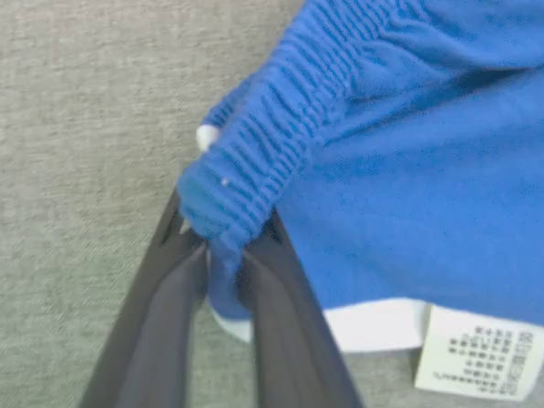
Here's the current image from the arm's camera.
Operator: Give me the range from the camera to the printed tag at 483,366. Answer in centimetres. Answer in JSON.
Robot: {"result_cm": 12.6}
Operator: The elastic waistband at 323,61 — depth in centimetres? Answer in JSON.
Robot: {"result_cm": 11.4}
Operator: The elastic waistband at 323,61 and the printed tag at 483,366: distance in centimetres? Answer in JSON.
Robot: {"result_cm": 8.8}
Operator: Tell me how far into the scene the point at 348,254 sits, measured from the camera. Answer in centimetres. Answer in JSON.
Robot: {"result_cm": 12.1}
Operator: Is the gap between the camera and the point at 26,376 smaller than 9 centimeters? Answer in JSON.
Robot: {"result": false}
Operator: Camera-to-point at 471,32 range in centimetres? Answer in JSON.
Robot: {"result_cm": 12.6}
